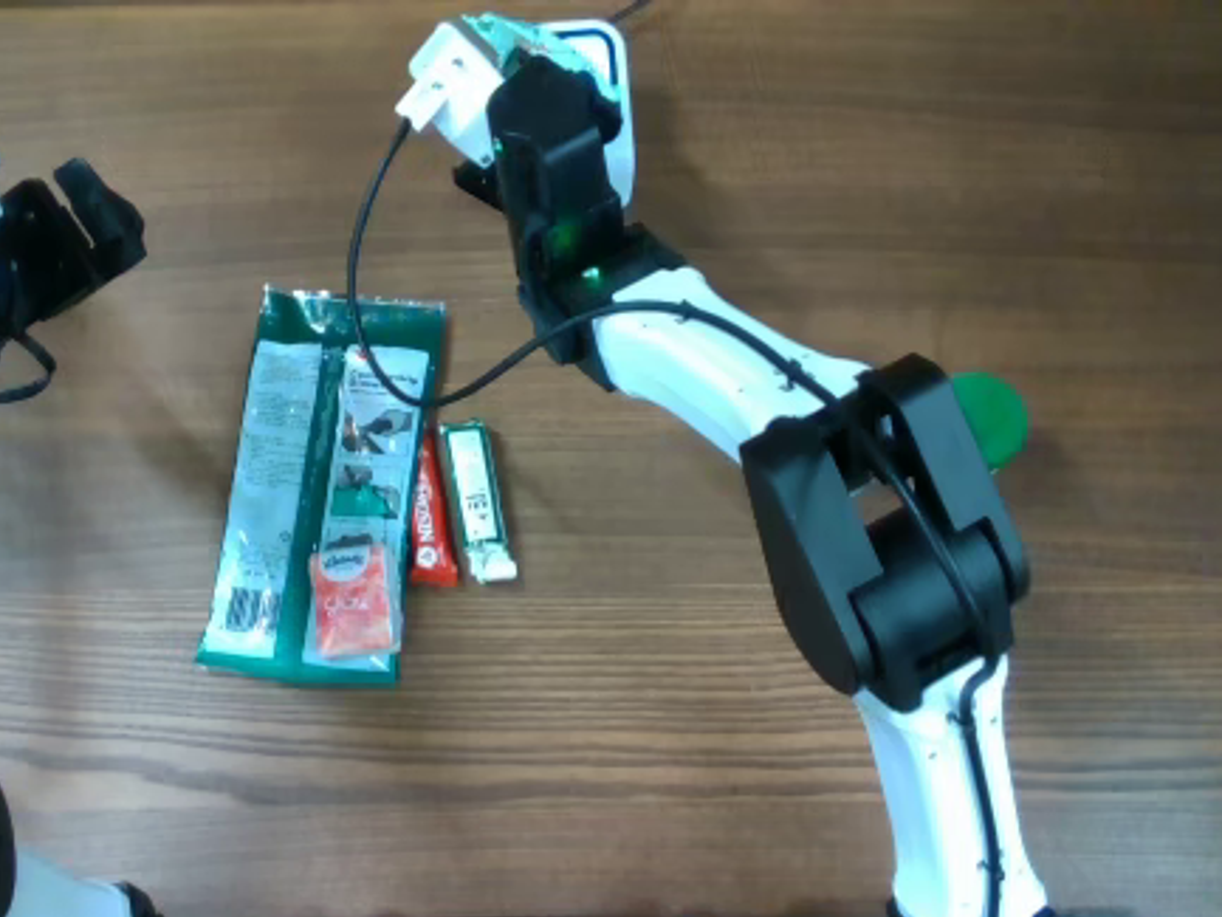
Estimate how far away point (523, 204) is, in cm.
74.4
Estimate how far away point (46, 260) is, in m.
0.724
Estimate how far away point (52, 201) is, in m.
0.715
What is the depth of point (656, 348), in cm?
66.4
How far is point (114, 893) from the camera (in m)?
0.683
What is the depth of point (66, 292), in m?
0.727
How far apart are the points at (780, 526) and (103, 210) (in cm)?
42.6
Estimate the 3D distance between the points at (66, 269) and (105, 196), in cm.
4.8
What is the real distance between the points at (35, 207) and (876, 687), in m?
0.511
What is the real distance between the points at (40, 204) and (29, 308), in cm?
5.8
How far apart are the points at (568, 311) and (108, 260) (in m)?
0.266
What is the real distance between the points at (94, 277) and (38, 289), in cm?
3.1
